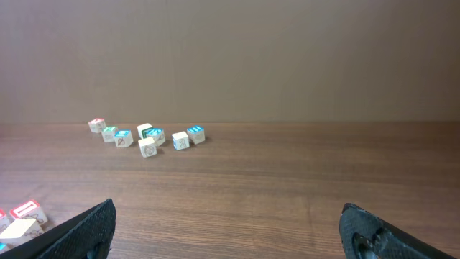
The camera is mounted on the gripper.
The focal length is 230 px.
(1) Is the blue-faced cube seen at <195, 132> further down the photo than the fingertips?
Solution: No.
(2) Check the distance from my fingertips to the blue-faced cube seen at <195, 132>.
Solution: 44.5 centimeters.
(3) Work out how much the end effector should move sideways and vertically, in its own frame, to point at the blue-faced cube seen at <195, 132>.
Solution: 7.6 centimeters to the left, then 15.6 centimeters down.
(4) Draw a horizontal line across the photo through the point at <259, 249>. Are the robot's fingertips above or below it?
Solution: Above.
